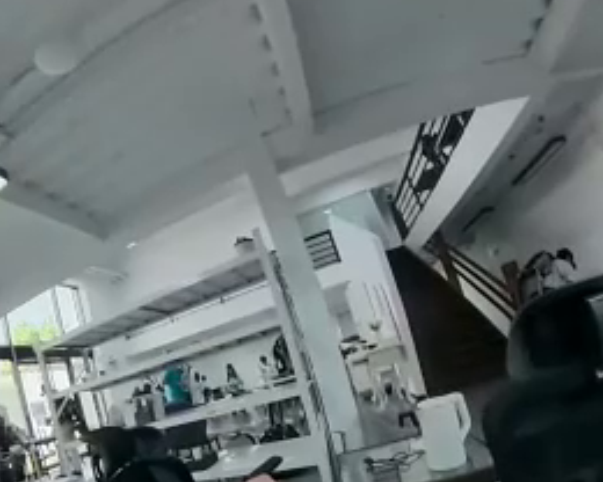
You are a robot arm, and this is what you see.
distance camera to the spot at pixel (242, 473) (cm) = 182.3
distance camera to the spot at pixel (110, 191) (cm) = 271.4
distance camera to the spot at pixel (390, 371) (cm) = 487.5
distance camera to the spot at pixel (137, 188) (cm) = 287.4
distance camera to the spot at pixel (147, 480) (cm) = 103.7
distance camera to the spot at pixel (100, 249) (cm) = 300.0
